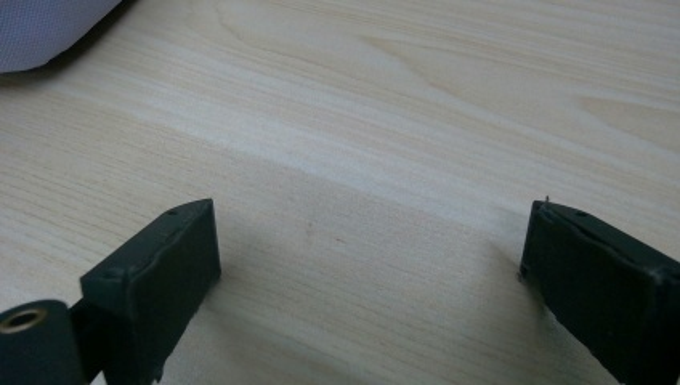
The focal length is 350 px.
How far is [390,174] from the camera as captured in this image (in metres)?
0.12

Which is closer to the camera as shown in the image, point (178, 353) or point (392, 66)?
point (178, 353)

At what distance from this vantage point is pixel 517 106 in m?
0.13

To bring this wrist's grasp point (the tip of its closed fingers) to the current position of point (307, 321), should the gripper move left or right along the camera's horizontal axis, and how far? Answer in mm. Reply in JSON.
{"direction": "left", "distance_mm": 18}

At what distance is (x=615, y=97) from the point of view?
0.13 metres

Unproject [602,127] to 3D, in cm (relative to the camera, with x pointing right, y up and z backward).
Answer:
(9.7, 2.4, -12.7)

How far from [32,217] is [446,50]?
0.526 feet

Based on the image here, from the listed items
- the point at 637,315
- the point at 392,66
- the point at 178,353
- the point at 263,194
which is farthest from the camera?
the point at 392,66

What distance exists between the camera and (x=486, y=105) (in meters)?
0.13

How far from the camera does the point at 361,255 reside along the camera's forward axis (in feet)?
0.34

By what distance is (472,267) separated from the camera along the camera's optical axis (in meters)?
0.10

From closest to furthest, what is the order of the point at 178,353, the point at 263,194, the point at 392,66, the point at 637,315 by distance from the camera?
the point at 637,315 < the point at 178,353 < the point at 263,194 < the point at 392,66

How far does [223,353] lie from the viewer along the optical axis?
0.09 meters

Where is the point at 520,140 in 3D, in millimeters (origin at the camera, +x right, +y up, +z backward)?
(65, 19, -124)

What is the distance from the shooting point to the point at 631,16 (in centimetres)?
15.6

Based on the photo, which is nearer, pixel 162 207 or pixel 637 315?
pixel 637 315

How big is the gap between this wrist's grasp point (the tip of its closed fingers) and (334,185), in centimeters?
1.4

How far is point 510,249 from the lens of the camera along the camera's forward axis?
0.11 meters

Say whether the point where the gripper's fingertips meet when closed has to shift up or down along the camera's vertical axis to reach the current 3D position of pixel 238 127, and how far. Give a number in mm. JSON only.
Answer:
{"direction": "up", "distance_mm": 30}

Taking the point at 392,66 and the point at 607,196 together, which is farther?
the point at 392,66

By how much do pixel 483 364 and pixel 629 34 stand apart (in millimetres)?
156

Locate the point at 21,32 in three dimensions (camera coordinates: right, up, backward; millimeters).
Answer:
(-109, 54, -119)

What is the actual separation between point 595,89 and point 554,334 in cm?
9.9

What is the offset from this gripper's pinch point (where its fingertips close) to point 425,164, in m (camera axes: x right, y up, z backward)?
(0.021, 0.016, -0.007)

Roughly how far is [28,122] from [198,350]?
10.7cm

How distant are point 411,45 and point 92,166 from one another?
12.9cm
